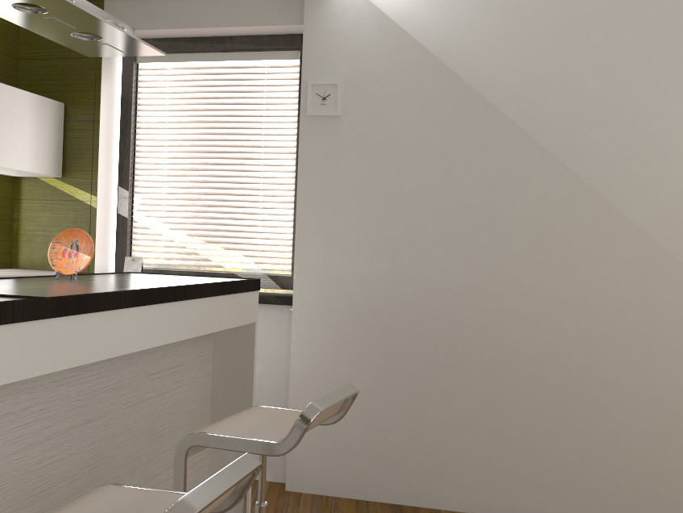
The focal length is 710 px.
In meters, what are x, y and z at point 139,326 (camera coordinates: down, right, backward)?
(0.22, -0.64, -2.27)

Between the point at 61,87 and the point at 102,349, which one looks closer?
the point at 102,349

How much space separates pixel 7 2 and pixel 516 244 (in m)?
2.37

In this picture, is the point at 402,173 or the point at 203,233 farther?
the point at 203,233

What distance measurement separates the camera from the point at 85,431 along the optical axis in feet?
7.77

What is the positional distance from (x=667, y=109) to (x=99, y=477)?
9.42ft

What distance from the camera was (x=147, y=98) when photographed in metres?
4.30

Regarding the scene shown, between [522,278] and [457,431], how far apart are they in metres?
0.82

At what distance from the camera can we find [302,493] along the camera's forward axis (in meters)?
3.74

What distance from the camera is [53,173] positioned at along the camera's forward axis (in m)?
4.14

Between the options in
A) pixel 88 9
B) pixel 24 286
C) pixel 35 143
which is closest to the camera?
pixel 24 286

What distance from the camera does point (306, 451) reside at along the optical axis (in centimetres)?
374

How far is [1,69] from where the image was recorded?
417 cm

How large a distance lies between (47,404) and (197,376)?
3.32 ft

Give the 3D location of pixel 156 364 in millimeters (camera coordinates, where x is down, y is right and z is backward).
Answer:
(418, -718, -2799)

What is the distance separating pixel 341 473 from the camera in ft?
12.1

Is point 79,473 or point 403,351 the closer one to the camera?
point 79,473

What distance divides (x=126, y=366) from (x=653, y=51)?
2.71 metres

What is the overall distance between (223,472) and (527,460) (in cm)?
244

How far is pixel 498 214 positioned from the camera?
11.4 feet

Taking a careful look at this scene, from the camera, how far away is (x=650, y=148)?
331 cm

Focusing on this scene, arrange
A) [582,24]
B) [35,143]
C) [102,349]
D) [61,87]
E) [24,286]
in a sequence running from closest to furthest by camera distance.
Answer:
[102,349], [24,286], [582,24], [35,143], [61,87]

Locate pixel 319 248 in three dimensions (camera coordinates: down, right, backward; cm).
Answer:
(-4, -11, -372)
